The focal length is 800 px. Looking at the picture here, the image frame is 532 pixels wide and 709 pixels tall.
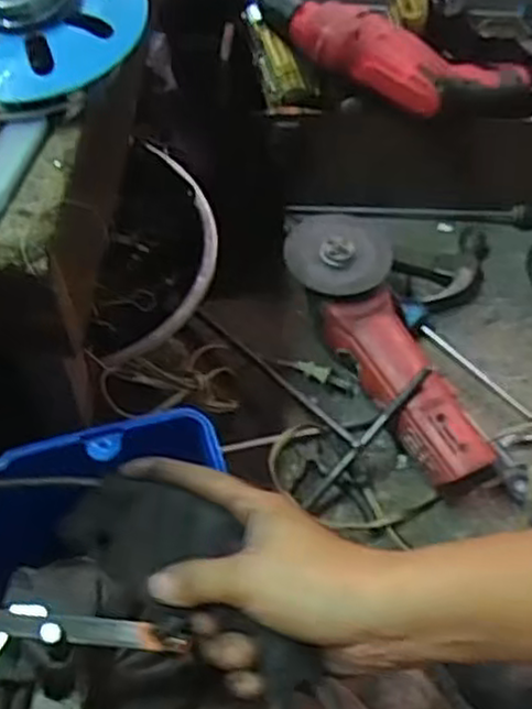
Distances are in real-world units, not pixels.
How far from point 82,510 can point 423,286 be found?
0.524m

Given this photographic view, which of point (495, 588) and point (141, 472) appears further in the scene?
point (141, 472)

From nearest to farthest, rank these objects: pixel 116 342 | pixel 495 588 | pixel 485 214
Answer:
pixel 495 588 → pixel 116 342 → pixel 485 214

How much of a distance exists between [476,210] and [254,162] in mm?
247

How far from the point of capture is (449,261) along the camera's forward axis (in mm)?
848

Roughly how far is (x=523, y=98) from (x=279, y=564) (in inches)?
26.08

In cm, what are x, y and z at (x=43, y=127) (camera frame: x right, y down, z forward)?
(-13.2, -13.4, 47.2)

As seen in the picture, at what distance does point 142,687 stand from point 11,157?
30.9 centimetres

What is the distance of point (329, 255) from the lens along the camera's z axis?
755 mm

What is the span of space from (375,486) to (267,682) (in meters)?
0.379

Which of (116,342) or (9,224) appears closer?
(9,224)

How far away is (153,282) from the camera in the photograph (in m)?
0.768

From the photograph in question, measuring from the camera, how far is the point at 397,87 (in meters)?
0.763

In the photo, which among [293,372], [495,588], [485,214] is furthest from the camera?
[485,214]

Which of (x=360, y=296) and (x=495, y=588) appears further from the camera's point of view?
(x=360, y=296)

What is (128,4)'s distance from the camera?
1.664 ft

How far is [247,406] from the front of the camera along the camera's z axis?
0.765 m

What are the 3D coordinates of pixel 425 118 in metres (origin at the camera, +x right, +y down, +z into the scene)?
(0.155, -0.229, 0.803)

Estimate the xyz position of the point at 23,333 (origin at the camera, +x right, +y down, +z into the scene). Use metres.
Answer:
(-0.153, -0.014, 0.498)

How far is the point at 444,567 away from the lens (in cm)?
33.9

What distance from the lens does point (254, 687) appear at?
1.165 feet

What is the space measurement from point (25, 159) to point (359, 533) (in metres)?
0.410

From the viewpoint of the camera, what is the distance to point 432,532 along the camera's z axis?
0.700 metres
